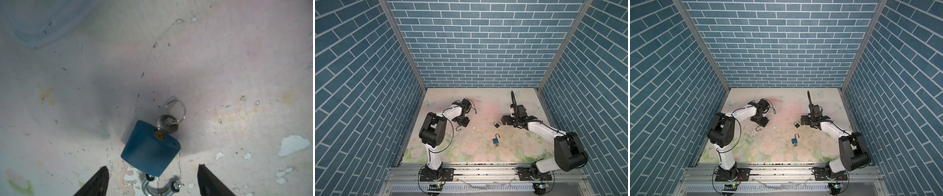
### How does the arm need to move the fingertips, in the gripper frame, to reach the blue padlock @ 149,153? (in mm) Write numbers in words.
left two millimetres; up eleven millimetres; forward eight millimetres

